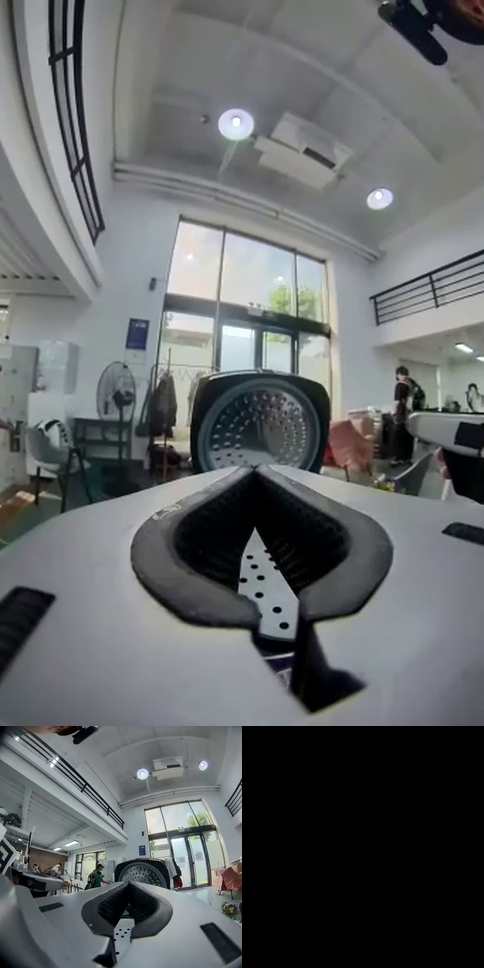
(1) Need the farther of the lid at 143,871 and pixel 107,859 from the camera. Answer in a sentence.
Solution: Depth comparison of the lid at 143,871 and pixel 107,859: the farther is pixel 107,859.
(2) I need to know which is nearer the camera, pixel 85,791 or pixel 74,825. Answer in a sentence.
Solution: Comparing pixel 85,791 and pixel 74,825, the smaller distance from the camera belongs to pixel 85,791.
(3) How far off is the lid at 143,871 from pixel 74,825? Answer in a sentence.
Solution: As the crow flies, pixel 74,825 to the lid at 143,871 is 2.96 metres.
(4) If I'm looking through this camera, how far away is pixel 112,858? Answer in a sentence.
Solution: In this image, the depth of pixel 112,858 is roughly 3.86 metres.
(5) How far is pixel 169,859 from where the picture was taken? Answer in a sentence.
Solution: The camera is separated from pixel 169,859 by 2.41 metres.
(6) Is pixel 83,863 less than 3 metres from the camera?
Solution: No.
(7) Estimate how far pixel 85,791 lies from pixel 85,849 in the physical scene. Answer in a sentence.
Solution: Pixel 85,849 and pixel 85,791 sit about 3.87 metres from each other.
